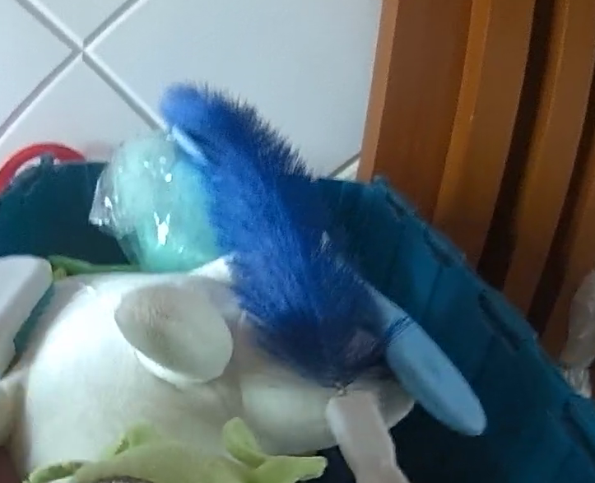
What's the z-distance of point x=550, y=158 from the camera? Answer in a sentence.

I'd say 0.756 m.

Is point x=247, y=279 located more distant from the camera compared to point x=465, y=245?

nope

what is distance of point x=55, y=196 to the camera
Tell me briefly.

Estimated at 0.524 m.

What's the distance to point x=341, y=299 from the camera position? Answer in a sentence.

Its depth is about 0.198 m.

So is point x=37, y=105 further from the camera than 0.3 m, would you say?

yep

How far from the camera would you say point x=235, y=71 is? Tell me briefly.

About 0.760 m from the camera.

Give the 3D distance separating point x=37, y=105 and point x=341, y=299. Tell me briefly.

Just about 0.696 m.

